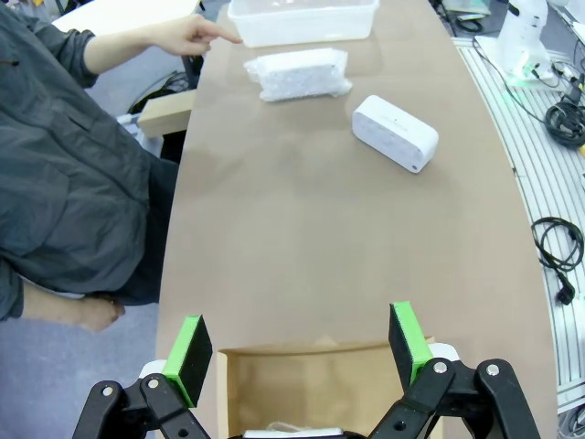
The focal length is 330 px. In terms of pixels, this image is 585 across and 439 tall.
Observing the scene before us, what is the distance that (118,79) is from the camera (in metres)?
2.24

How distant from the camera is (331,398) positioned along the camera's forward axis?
1.279ft

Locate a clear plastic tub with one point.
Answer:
(302, 20)

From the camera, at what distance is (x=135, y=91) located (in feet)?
6.98

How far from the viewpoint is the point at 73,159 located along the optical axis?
0.49m

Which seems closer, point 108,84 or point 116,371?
point 116,371

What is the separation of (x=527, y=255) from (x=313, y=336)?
1.173 ft

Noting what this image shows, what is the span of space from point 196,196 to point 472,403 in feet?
1.71

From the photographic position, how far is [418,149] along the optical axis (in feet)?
1.50

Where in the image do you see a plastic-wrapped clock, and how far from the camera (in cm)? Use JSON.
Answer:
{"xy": [298, 73], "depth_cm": 55.1}

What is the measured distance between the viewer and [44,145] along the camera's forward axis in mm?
420

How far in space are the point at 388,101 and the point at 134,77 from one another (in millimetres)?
2349

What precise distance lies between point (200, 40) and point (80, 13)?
3.917 ft

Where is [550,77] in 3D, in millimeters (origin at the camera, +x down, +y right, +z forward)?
(-454, 788, 732)

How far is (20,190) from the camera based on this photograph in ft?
1.26

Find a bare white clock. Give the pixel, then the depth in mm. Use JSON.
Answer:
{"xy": [396, 133], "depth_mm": 467}

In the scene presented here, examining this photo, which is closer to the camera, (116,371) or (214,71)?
(214,71)

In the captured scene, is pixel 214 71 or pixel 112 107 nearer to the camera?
pixel 214 71

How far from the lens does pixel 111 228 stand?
0.57 metres

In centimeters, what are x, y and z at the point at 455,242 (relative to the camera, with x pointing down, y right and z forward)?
(2.7, 24.1, 46.0)
